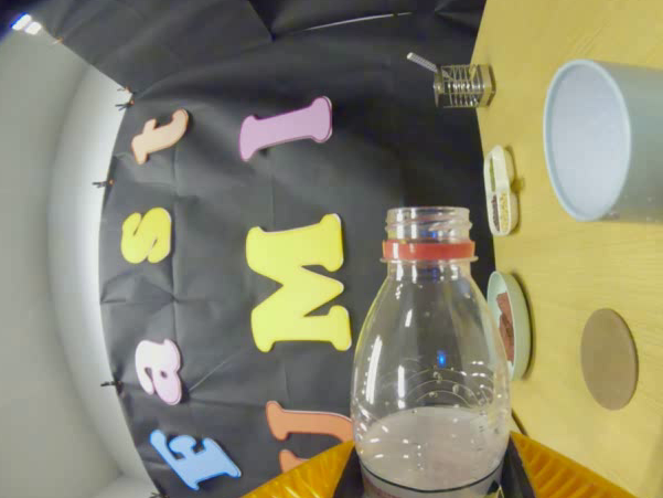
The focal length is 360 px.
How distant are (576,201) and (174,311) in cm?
118.9

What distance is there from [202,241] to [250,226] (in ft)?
0.641

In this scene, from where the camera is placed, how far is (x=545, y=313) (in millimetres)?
376

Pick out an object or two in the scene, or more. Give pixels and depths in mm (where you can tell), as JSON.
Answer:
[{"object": "clear bottle", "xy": [430, 371]}, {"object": "brown cork coaster", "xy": [608, 359], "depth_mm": 219}, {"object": "pale grey cup", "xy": [662, 146]}]

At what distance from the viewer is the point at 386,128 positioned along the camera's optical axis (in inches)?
34.29

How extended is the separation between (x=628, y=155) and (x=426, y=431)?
117 millimetres

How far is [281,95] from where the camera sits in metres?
1.026

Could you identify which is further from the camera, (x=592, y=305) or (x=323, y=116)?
(x=323, y=116)

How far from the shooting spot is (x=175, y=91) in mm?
1256

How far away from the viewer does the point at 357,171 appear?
881 mm

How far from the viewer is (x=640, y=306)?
0.180 m

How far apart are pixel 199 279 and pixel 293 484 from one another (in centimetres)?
105.3

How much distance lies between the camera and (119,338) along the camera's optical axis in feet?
4.002

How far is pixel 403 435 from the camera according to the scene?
94 mm

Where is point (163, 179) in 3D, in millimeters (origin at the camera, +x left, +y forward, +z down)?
(623, 1199, -302)

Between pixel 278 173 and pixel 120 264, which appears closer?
pixel 278 173

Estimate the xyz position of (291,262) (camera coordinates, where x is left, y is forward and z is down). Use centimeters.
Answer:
(10.3, 92.8, 3.6)

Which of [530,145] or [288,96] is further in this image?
[288,96]
